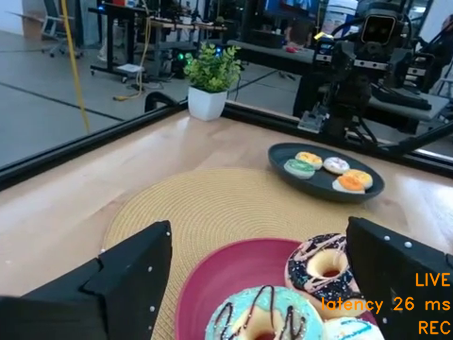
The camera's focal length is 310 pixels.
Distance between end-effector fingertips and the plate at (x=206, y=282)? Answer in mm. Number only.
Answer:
180
